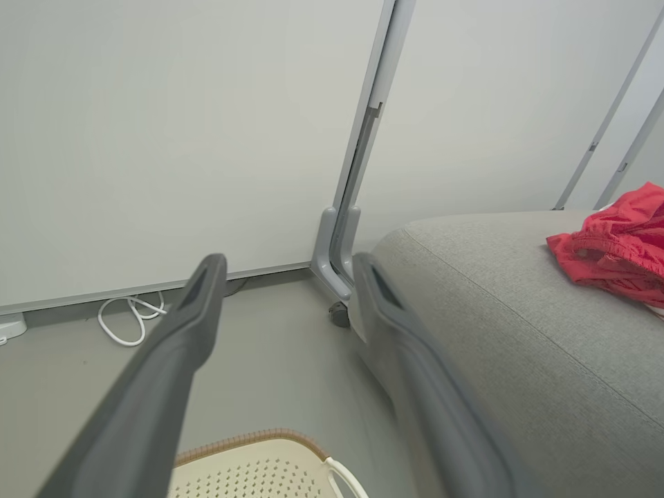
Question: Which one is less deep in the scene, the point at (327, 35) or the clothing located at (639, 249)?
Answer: the clothing located at (639, 249)

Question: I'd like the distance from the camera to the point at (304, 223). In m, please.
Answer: 0.835 meters

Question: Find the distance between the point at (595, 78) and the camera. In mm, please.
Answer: 1141 millimeters

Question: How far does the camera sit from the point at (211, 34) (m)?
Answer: 0.514 meters

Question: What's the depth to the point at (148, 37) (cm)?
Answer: 46.9 centimeters

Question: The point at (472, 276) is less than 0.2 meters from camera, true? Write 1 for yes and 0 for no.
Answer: 0

